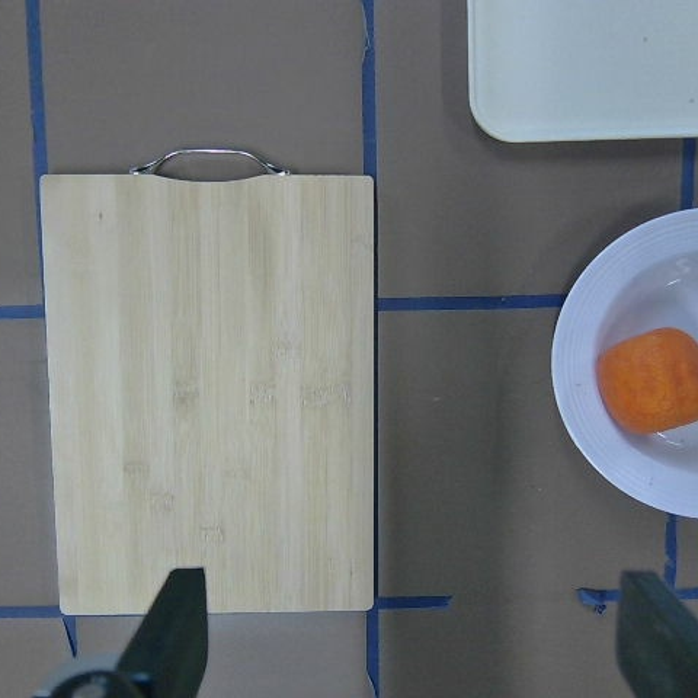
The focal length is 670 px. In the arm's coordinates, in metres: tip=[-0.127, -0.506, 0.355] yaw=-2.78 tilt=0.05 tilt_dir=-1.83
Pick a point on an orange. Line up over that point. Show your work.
Orange: pixel (656, 374)
Where the gripper would land: (359, 394)
Offset right in the image: about 0.219 m
Offset up in the image: about 0.012 m
Image right, in the arm's axes = (cos(yaw), sin(yaw)) = (cos(-2.78), sin(-2.78)) = (-0.935, -0.354)
Image up, in the arm's axes = (-sin(yaw), cos(yaw)) = (0.354, -0.935)
Move = offset right * image right + offset up * image up = 0.219 * (-0.935, -0.354) + 0.012 * (0.354, -0.935) = (-0.201, -0.089) m
Goal = tip + move = (-0.127, -0.506) + (-0.201, -0.089) = (-0.328, -0.595) m
Length of the move = sqrt((-0.201)^2 + (-0.089)^2) = 0.220 m
Lined up before moving (within 0.02 m)? 0.220 >= 0.02, so no
